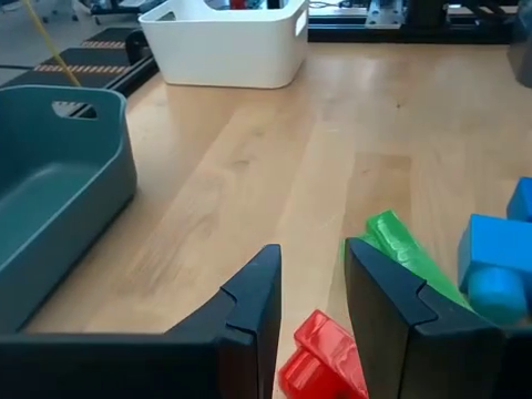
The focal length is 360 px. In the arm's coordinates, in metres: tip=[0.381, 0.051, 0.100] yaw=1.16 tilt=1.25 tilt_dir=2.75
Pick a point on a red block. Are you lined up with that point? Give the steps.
Red block: pixel (321, 371)
Where the gripper would land if lowered straight down: (309, 383)
Gap right in the image: about 0.006 m
Gap up in the image: about 0.005 m
Image right, in the arm's axes = (cos(yaw), sin(yaw)) = (cos(1.16), sin(1.16)) = (0.399, 0.917)
Image up, in the arm's axes = (-sin(yaw), cos(yaw)) = (-0.917, 0.399)
Move = gap right * image right + gap up * image up = 0.006 * (0.399, 0.917) + 0.005 * (-0.917, 0.399) = (-0.002, 0.007) m
Goal = tip + move = (0.381, 0.051) + (-0.002, 0.007) = (0.379, 0.058) m
Length of the move = sqrt((-0.002)^2 + 0.007^2) = 0.007 m
Lined up (within 0.02 m)? 0.007 < 0.02, so yes
